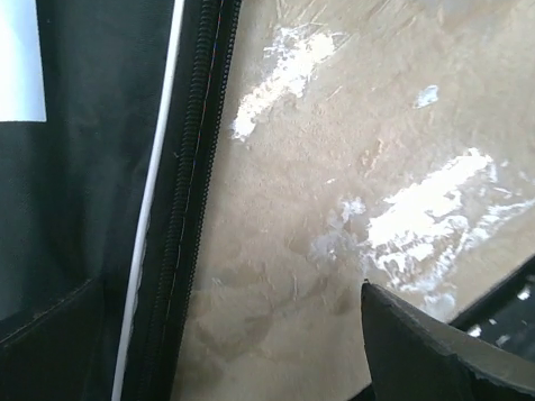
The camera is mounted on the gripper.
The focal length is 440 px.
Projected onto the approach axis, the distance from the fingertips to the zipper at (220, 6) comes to 7.9 cm.
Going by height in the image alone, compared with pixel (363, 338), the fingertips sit higher.
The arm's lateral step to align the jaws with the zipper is 0.3 cm left.
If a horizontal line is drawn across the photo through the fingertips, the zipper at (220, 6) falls above it.
